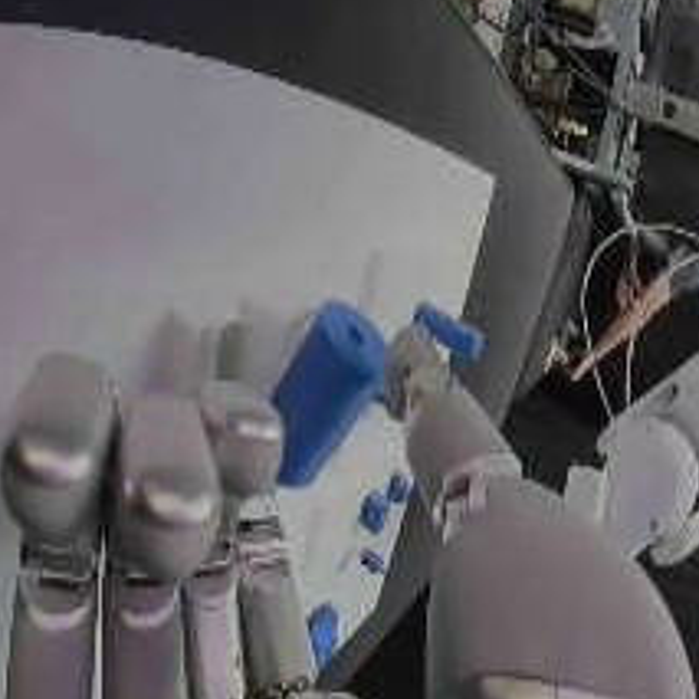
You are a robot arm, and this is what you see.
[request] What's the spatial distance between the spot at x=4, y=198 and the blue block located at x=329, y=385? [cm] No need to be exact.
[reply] 11 cm.
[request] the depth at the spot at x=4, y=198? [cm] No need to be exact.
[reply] 8 cm.
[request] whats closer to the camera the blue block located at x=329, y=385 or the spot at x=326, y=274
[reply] The blue block located at x=329, y=385.
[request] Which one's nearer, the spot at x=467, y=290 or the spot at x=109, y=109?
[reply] The spot at x=109, y=109.
